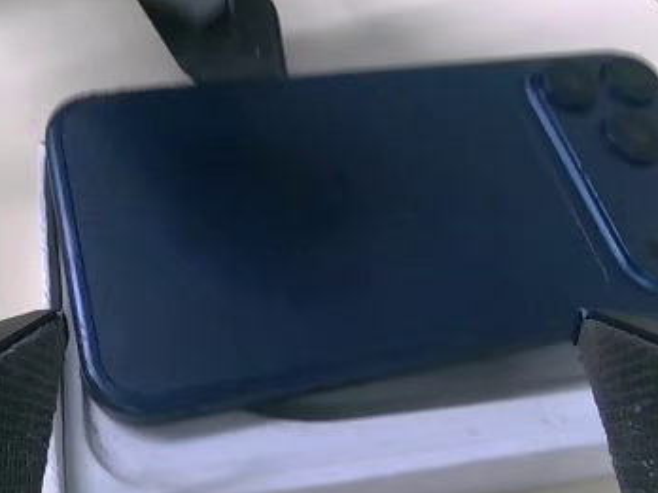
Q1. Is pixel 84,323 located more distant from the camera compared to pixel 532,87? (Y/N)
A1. N

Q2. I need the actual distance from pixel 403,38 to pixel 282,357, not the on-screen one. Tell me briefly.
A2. approx 5.8in

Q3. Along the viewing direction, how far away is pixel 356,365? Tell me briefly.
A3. Approximately 5.6in.

